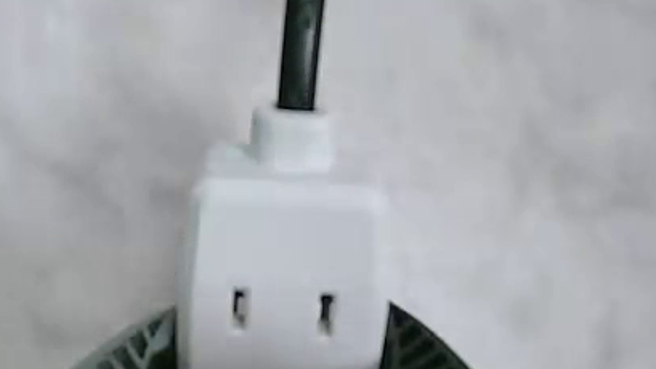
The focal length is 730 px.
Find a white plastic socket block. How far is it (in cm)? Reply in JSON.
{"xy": [281, 308], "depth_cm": 10.0}
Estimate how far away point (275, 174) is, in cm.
10.1
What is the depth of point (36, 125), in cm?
15.1
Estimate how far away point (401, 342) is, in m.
0.11
